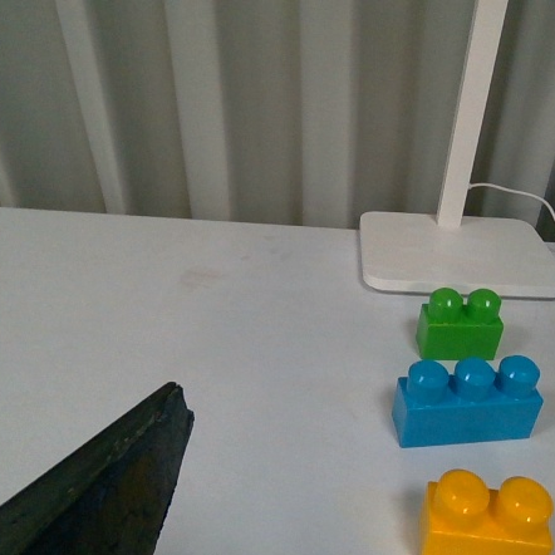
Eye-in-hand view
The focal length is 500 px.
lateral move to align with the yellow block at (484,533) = right 6.4 cm
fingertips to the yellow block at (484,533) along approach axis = 8.7 cm
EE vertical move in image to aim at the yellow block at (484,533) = down
